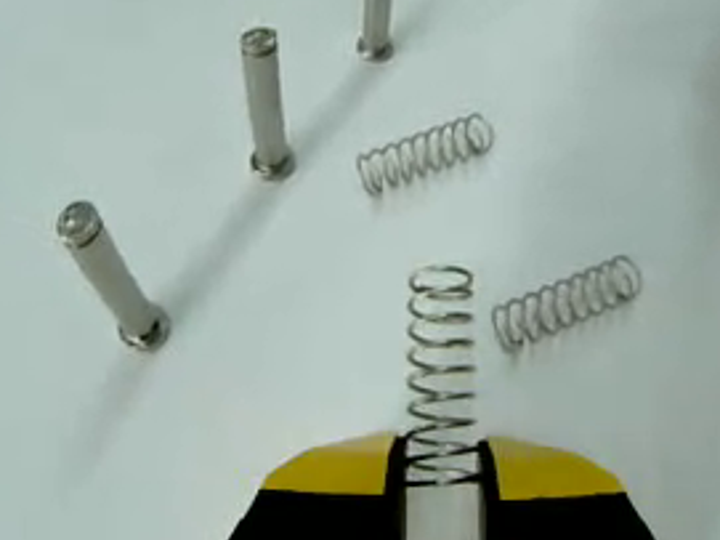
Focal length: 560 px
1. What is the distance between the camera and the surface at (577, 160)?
approx. 21.7 cm
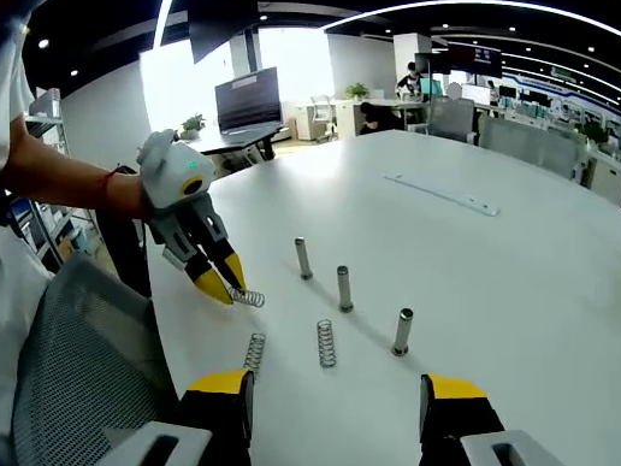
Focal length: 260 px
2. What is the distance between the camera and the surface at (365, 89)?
approx. 396.8 cm
